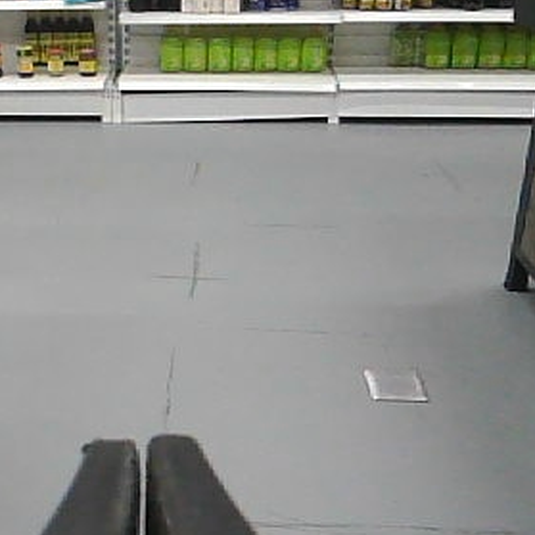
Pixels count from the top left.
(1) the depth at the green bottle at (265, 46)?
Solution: 4016 mm
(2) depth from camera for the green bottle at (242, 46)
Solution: 4021 mm
